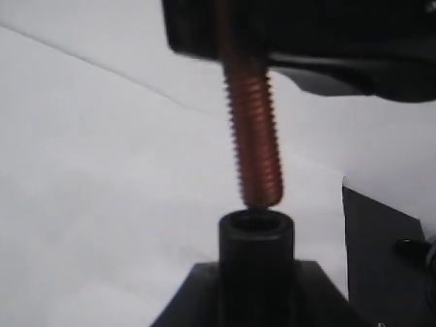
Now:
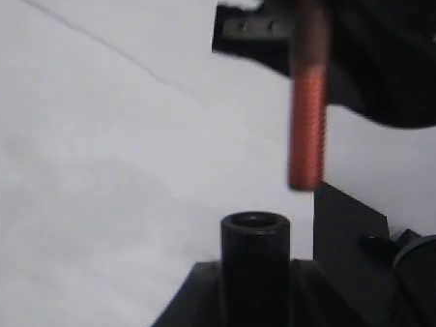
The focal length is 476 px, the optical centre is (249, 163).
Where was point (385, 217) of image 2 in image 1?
[418, 220]
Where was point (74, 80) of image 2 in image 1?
[100, 114]
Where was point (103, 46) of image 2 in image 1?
[125, 81]
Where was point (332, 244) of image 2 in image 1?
[365, 250]
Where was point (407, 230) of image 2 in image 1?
out of view
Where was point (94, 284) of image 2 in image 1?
[132, 302]
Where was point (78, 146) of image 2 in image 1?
[108, 174]
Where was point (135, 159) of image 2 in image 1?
[163, 182]
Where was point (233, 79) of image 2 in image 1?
hidden
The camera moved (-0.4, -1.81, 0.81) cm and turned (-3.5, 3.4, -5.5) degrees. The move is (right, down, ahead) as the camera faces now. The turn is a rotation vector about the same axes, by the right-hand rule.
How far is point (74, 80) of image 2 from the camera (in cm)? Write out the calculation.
Same point in image 1: (100, 114)
Lens distortion: small
Corrected for the turn = (100, 114) rotated by (3.5, -3.4, 5.5) degrees = (74, 67)
Parallax in y = 67 - 80 = -13 px
Pixels from centre = 67 - 163 = -96 px
Depth = (focal length × move down - pixels from centre × move ahead) / parallax = (476 × (-1.81) - (-96) × 0.81) / (-13) = (-861.56 - (-77.76)) / (-13) = -783.8 / (-13) = 60.3 cm
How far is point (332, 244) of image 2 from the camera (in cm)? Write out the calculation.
Same point in image 1: (365, 250)
Lens distortion: small
Corrected for the turn = (365, 250) rotated by (3.5, -3.4, 5.5) degrees = (327, 229)
Parallax in y = 229 - 244 = -15 px
Pixels from centre = 229 - 163 = 66 px
Depth = (focal length × move down - pixels from centre × move ahead) / parallax = (476 × (-1.81) - 66 × 0.81) / (-15) = (-861.56 - 53.46) / (-15) = -915.02 / (-15) = 61.0 cm
